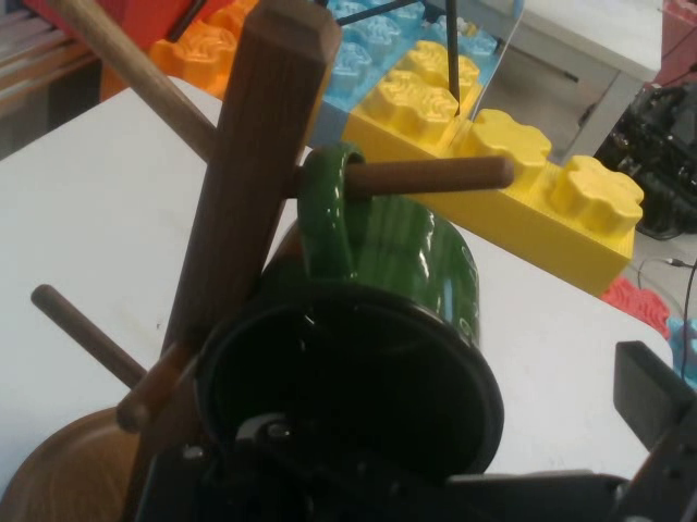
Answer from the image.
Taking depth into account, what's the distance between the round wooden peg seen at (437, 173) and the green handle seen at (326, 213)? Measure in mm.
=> Best guess: 28 millimetres.
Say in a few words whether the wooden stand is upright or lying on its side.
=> Standing upright
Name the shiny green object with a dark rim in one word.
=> Mug
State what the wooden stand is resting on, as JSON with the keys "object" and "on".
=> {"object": "wooden stand", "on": "white table"}
